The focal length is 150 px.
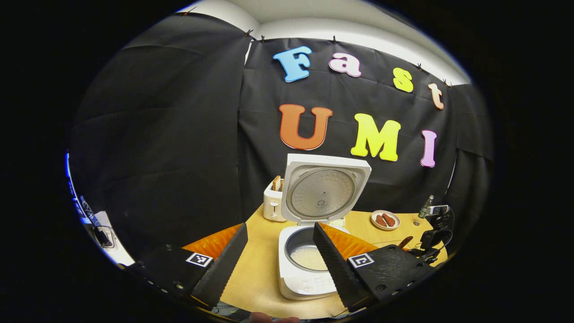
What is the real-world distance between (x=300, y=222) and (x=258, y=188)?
1.817 ft

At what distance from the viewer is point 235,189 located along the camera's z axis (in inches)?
34.31

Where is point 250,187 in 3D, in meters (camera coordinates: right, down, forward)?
(-0.233, 0.179, 0.909)

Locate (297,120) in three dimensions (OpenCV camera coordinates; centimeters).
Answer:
(6.2, -28.3, 78.9)

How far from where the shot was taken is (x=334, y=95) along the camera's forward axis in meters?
0.728

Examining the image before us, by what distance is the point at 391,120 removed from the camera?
26.68 inches

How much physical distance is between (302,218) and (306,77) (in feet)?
2.788

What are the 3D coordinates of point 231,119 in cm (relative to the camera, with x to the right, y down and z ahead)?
(-31.4, -28.8, 74.4)

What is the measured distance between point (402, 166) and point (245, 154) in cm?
101.3

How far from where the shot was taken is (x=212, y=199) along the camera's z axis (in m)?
0.724

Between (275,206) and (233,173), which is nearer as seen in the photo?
(275,206)

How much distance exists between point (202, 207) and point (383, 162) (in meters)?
1.105

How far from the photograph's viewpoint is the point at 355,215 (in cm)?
66.7

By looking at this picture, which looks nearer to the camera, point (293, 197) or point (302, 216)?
point (293, 197)

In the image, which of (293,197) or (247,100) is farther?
(247,100)

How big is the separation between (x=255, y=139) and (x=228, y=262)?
2.633ft

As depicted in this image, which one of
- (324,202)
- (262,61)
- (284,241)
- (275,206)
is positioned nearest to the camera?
(284,241)

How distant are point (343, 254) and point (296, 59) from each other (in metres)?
1.035

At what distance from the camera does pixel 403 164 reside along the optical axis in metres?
0.692

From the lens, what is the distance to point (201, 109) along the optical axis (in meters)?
0.565

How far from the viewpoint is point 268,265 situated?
0.343m

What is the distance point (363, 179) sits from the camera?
1.086 feet

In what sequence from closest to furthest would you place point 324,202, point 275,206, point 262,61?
point 324,202 → point 275,206 → point 262,61
